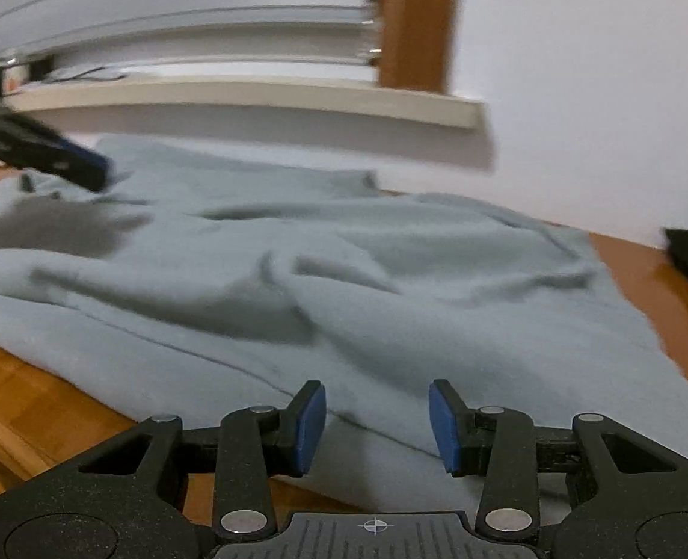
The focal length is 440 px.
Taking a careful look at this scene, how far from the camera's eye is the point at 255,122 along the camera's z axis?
19.00 inches

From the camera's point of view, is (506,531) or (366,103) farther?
(366,103)

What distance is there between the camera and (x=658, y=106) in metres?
0.336

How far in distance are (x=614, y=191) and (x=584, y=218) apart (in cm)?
4.4

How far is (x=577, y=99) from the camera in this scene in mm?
361

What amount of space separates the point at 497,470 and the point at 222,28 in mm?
589

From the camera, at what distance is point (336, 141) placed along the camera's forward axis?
18.25 inches

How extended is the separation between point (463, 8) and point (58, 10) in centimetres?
63.8

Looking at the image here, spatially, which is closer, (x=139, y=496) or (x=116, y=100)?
(x=139, y=496)

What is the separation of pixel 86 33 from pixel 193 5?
214 millimetres

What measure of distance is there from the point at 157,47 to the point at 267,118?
24.1cm

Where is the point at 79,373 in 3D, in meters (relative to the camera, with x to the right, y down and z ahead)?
(-0.136, 0.047, 0.202)

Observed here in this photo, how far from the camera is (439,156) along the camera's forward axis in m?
0.433

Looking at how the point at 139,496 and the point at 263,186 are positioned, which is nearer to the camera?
the point at 139,496

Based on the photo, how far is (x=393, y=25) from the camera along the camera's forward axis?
1.227 feet

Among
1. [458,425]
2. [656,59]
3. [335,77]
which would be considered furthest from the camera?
[335,77]

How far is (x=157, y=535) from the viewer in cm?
5.3

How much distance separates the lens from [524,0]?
33.3 centimetres

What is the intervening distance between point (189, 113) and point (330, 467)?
47.7 cm

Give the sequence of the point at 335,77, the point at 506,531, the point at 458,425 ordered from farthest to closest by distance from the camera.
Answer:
the point at 335,77 > the point at 458,425 > the point at 506,531

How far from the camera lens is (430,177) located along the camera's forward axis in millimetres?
448

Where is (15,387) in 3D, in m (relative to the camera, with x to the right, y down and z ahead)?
(-0.186, 0.058, 0.202)

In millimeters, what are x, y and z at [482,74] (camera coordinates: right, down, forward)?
(125, -192, 379)
